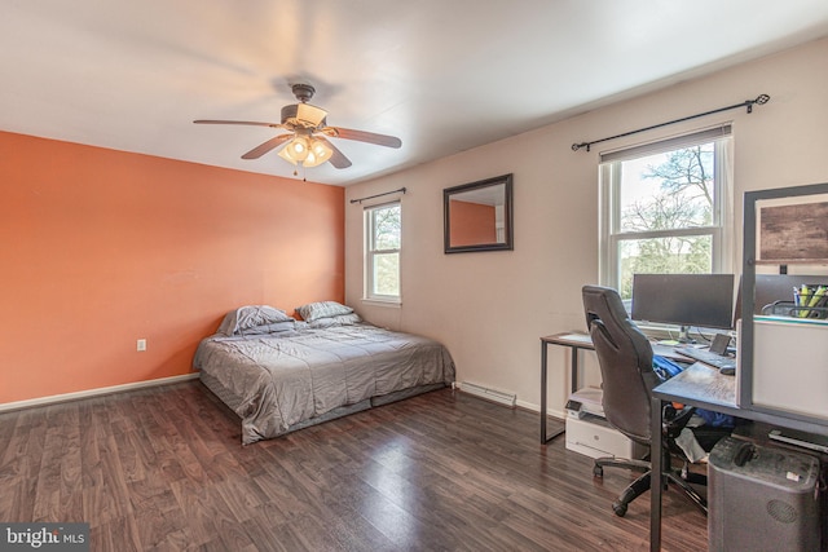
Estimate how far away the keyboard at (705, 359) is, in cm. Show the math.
Edge pixels: (677, 347), (734, 368)
Actual size ~ 30.9 cm
Size in pixels = sqrt((734 - 677)**2 + (368 - 347)**2) = 61 px
Focal length ~ 380 px
Depth = focal length * actual size / size in pixels = 380 * 30.9 / 61 = 192.5 cm
